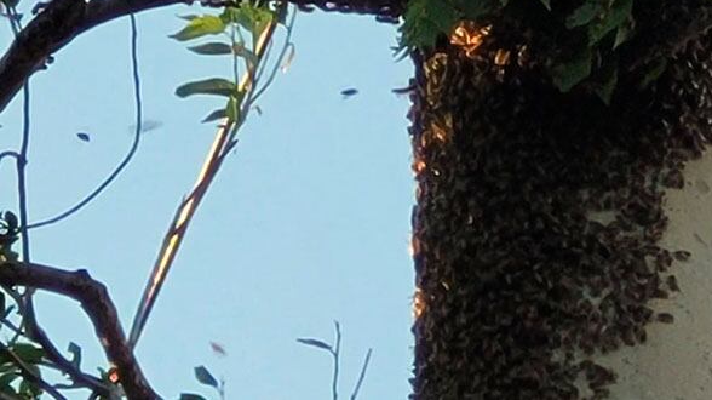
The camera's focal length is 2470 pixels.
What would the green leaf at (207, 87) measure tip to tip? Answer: 0.047 metres
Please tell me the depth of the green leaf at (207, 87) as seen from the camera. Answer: 1.943 metres
